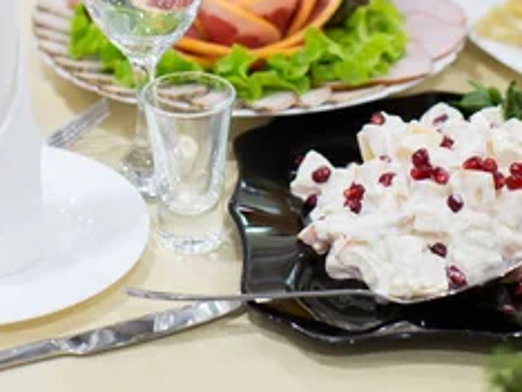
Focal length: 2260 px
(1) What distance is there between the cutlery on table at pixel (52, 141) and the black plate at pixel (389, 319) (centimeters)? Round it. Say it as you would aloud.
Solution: Twenty-five centimetres.
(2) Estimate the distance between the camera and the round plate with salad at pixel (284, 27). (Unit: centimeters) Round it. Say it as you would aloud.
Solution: One hundred thirty-three centimetres.
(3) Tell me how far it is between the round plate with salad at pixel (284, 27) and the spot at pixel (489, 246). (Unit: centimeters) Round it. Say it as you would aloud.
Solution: Twenty-four centimetres.
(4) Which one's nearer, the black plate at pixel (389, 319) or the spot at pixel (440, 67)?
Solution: The black plate at pixel (389, 319).
